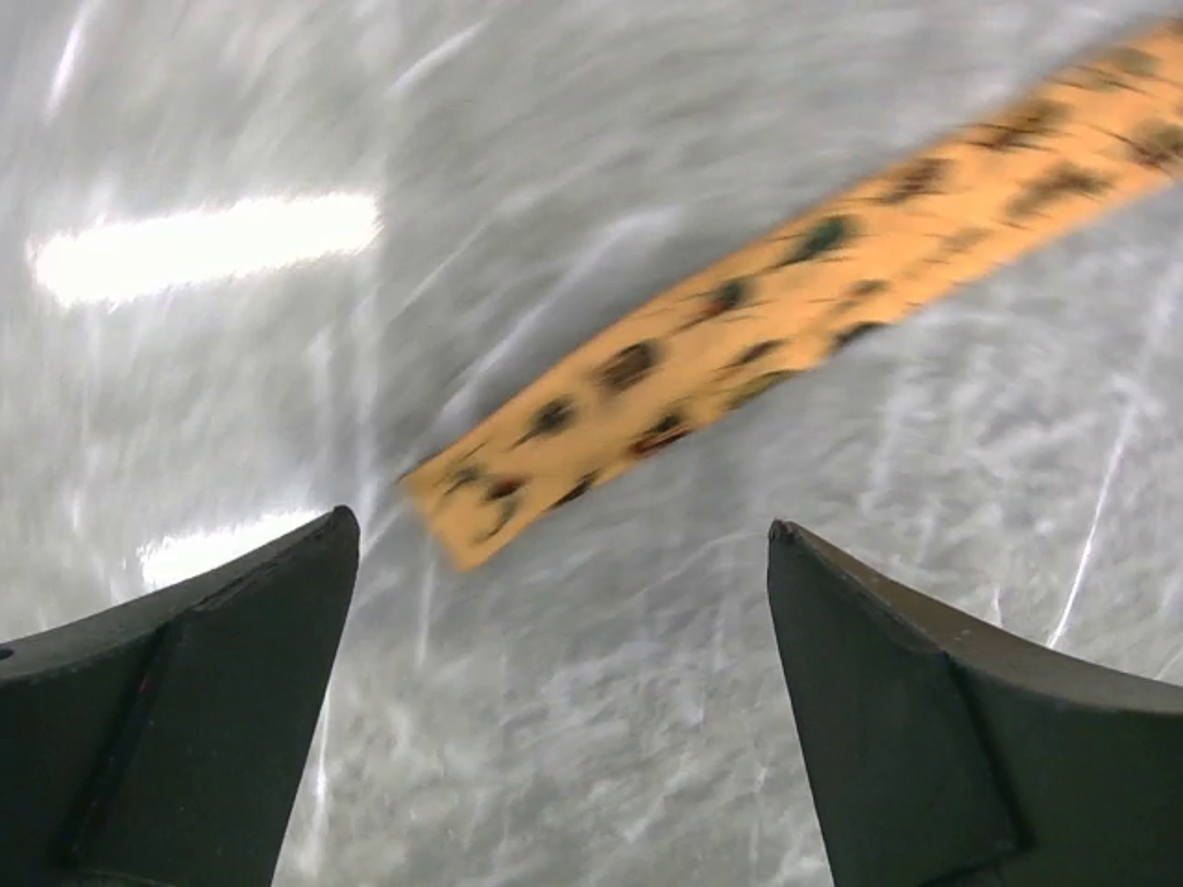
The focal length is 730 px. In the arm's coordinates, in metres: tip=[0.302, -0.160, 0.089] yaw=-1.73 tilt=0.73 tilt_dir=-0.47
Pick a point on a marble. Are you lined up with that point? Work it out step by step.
Marble: pixel (305, 230)
Where the gripper would land if lowered vertically: (511, 465)
Gap right in the picture: about -0.054 m
Gap up in the picture: about 0.067 m
Picture right, in the arm's axes = (cos(yaw), sin(yaw)) = (cos(-1.73), sin(-1.73)) = (-0.159, -0.987)
Picture up, in the arm's axes = (-sin(yaw), cos(yaw)) = (0.987, -0.159)
Move = gap right * picture right + gap up * picture up = -0.054 * (-0.159, -0.987) + 0.067 * (0.987, -0.159) = (0.075, 0.043) m
Target = tip + move = (0.302, -0.160) + (0.075, 0.043) = (0.377, -0.117) m
Length of the move = sqrt(0.075^2 + 0.043^2) = 0.086 m
Lined up (within 0.02 m)? 0.086 >= 0.02, so no
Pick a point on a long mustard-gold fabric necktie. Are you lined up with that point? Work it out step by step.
Long mustard-gold fabric necktie: pixel (1091, 143)
Where the gripper would land if lowered vertically: (511, 465)
Gap right in the picture: about 0.192 m
Gap up in the picture: about 0.101 m
Picture right, in the arm's axes = (cos(yaw), sin(yaw)) = (cos(-1.73), sin(-1.73)) = (-0.159, -0.987)
Picture up, in the arm's axes = (-sin(yaw), cos(yaw)) = (0.987, -0.159)
Move = gap right * picture right + gap up * picture up = 0.192 * (-0.159, -0.987) + 0.101 * (0.987, -0.159) = (0.069, -0.206) m
Target = tip + move = (0.302, -0.160) + (0.069, -0.206) = (0.371, -0.366) m
Length of the move = sqrt(0.069^2 + (-0.206)^2) = 0.217 m
Lined up (within 0.02 m)? 0.217 >= 0.02, so no
